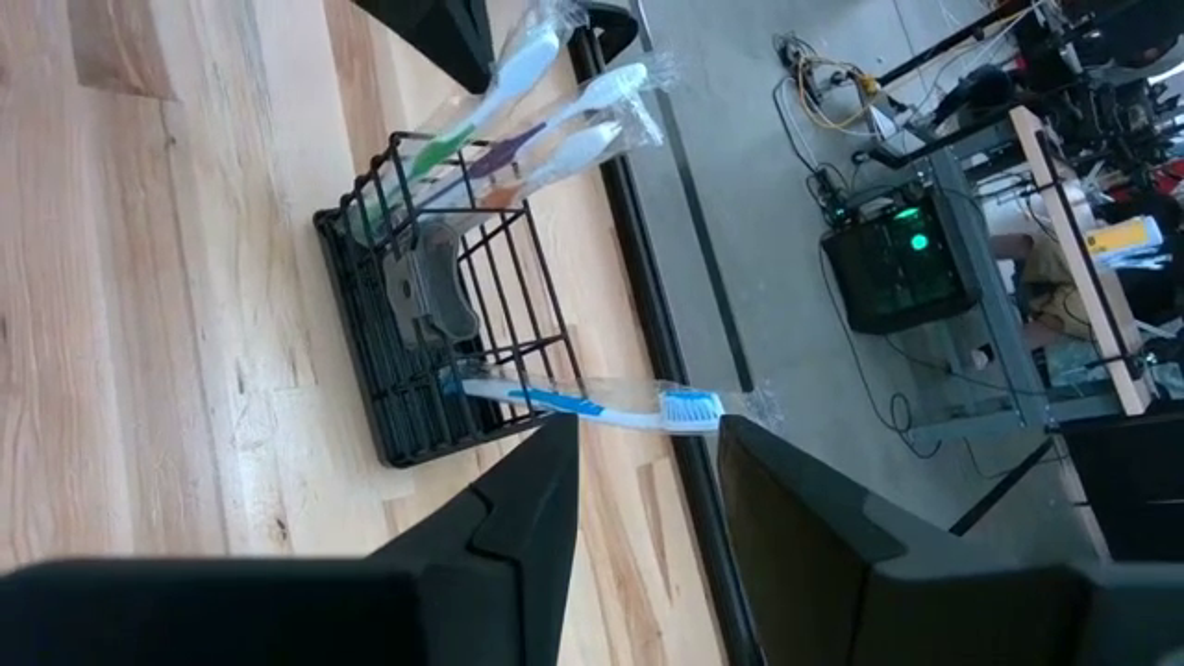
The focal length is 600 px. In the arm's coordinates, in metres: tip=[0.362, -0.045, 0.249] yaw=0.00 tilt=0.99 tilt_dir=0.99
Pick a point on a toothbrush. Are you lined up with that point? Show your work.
Toothbrush: at (689, 415)
Where the gripper would land if it went straight down: (271, 538)
Offset right in the picture ≈ 0.112 m
Offset up in the picture ≈ 0.045 m
Picture right, in the arm's axes = (cos(yaw), sin(yaw)) = (cos(0.00), sin(0.00)) = (1.000, 0.000)
Picture up, in the arm's axes = (-sin(yaw), cos(yaw)) = (0.000, 1.000)
Move = offset right · picture right + offset up · picture up = 0.112 · (1.000, 0.000) + 0.045 · (0.000, 1.000) = (0.112, 0.045) m
Goal = tip + move = (0.362, -0.045) + (0.112, 0.045) = (0.474, 0.000) m
Distance to move = √(0.112² + 0.045²) = 0.121 m
Lined up (within 0.02 m)? 0.121 ≥ 0.02, so no
